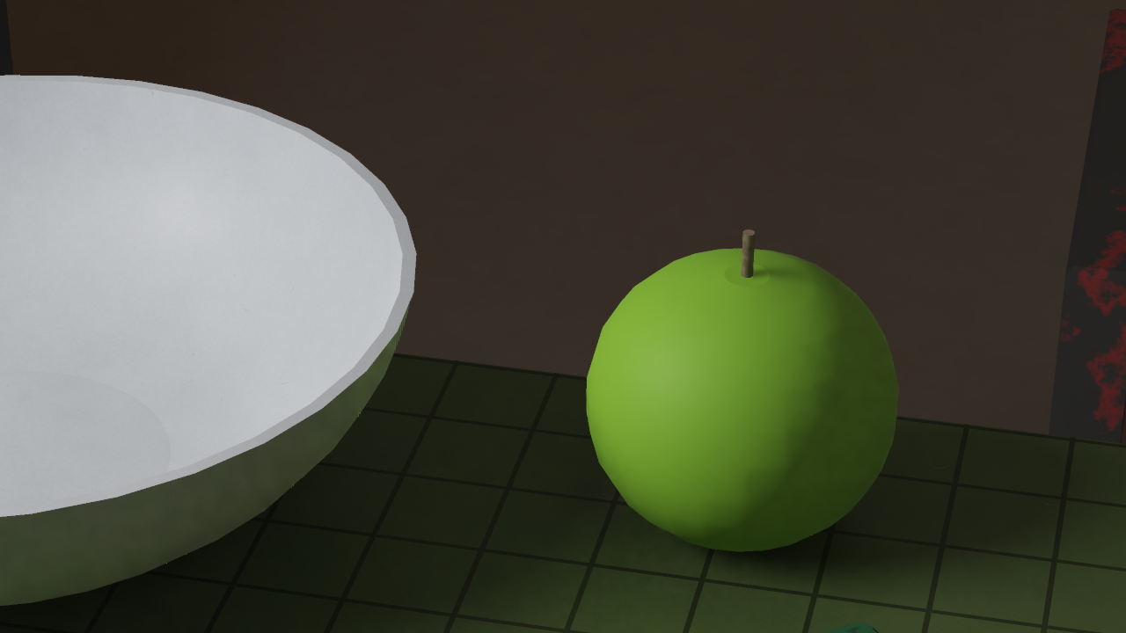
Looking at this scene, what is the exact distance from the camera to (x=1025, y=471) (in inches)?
27.07

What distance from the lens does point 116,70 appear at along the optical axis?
2640 mm

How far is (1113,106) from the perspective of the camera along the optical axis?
192.5cm

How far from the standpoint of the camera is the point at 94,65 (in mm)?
2648

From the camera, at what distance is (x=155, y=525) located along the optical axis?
59.6cm

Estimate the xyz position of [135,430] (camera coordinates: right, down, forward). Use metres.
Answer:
(-0.096, 0.026, 0.693)

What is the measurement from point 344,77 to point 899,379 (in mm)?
645

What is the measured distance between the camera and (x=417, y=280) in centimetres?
233.8

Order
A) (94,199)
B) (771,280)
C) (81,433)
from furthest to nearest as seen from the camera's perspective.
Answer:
(94,199) → (81,433) → (771,280)

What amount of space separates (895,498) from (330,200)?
0.146 m

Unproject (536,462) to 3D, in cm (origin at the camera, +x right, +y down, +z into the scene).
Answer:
(-0.6, 3.3, 69.0)

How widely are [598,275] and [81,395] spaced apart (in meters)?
1.647

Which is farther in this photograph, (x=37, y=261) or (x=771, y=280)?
(x=37, y=261)

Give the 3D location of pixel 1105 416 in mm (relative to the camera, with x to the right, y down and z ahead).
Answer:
(317, 58, 1796)

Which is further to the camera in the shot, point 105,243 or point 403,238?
point 105,243

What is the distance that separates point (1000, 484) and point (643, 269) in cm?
167.3

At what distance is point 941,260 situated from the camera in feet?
7.770

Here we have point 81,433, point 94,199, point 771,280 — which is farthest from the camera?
point 94,199

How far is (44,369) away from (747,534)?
0.588ft

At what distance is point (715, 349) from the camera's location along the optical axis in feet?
2.054

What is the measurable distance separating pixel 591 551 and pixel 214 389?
0.335ft

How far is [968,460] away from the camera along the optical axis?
69.1cm

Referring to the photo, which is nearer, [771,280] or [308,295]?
[771,280]
